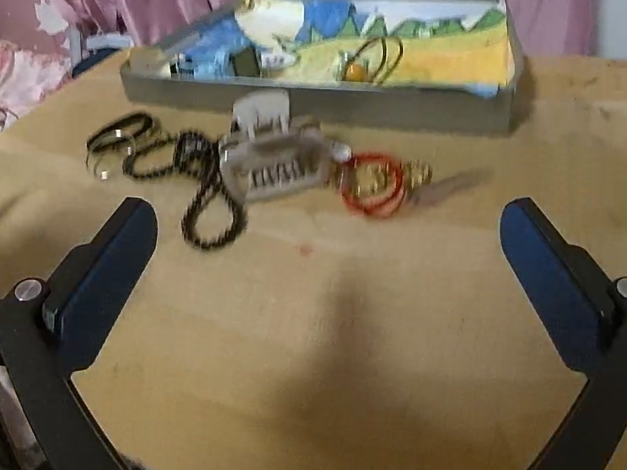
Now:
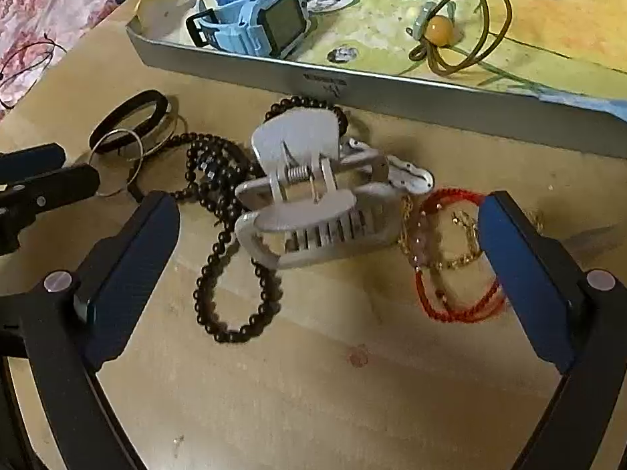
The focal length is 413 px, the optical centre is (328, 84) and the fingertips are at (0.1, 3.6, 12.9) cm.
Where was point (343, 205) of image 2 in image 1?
[294, 151]
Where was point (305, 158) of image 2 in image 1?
[268, 116]
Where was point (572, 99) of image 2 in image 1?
[438, 84]
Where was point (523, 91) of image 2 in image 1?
[405, 84]
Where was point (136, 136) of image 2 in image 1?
[130, 137]
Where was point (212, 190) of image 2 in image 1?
[195, 162]
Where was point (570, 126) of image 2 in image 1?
[444, 112]
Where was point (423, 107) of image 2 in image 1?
[343, 111]
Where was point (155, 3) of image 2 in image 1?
[141, 55]
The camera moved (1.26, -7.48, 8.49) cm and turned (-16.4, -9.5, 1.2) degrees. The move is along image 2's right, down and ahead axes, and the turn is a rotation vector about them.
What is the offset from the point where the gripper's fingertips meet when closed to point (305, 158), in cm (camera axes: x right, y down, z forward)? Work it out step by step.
Match in image 1: (268, 116)
Lens distortion: small
Without the rotation = (268, 116) rotated by (16.4, 9.5, -1.2) degrees = (336, -3)
Parallax in y = -3 − 158 = -161 px
Pixels from centre = -3 − 84 = -87 px
Depth = (focal length × move down − pixels from centre × move ahead) / parallax = (413 × (-7.48) − (-87) × 8.49) / (-161) = (-3089.24 − (-738.63)) / (-161) = -2350.61 / (-161) = 14.6 cm
Right of the camera = (x − centre x) × depth / focal length = (305 − 328) × 14.6 / 413 = -0.8 cm
Down from the camera = (y − centre y) × depth / focal length = (158 − 84) × 14.6 / 413 = 2.6 cm
From the fingertips = (right, down, depth) − fingertips = (-0.8, 2.6, 14.6) − (0.1, 3.6, 12.9) = (-0.9, -1.0, 1.7) cm
Between the fingers? no
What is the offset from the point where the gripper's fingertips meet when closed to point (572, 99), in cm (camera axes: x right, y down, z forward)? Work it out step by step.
Match in image 1: (438, 84)
Lens distortion: significant, but it mostly cancels in the depth
Without the rotation = (438, 84) rotated by (16.4, 9.5, -1.2) degrees = (522, -45)
Parallax in y = -45 − 99 = -144 px
Pixels from centre = -45 − 84 = -129 px
Depth = (focal length × move down − pixels from centre × move ahead) / parallax = (413 × (-7.48) − (-129) × 8.49) / (-144) = (-3089.24 − (-1095.21)) / (-144) = -1994.03 / (-144) = 13.8 cm
Right of the camera ≈ 9.3 cm
Down from the camera ≈ 0.6 cm
From the fingertips = (right, down, depth) − fingertips = (9.3, 0.6, 13.8) − (0.1, 3.6, 12.9) = (9.2, -3.0, 0.9) cm
Between the fingers? no
